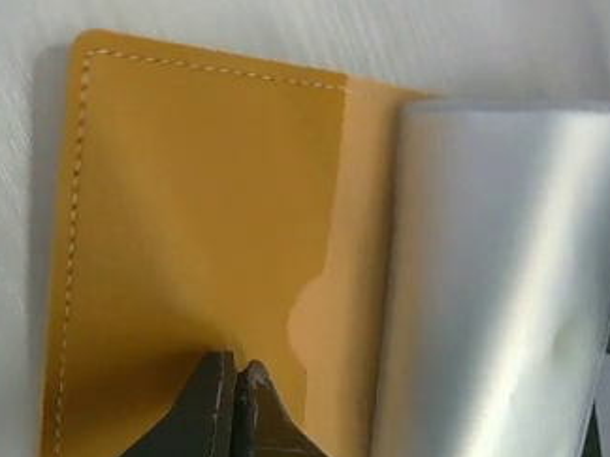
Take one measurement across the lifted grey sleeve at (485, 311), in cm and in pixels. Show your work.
Physical span ≈ 4.7 cm
Edge pixels: (387, 302), (608, 323)
Span in pixels = √((608 − 387)² + (323 − 302)²) = 222 px
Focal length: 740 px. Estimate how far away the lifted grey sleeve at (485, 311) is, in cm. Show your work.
Distance = focal length × physical span ÷ span in pixels = 740 × 4.7 ÷ 222 = 15.7 cm
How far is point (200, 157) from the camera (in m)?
0.14
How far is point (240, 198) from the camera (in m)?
0.15
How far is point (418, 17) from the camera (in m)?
0.17
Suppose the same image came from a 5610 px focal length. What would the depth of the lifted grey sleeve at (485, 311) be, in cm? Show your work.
Distance = focal length × physical span ÷ span in pixels = 5610 × 4.7 ÷ 222 = 118.8 cm
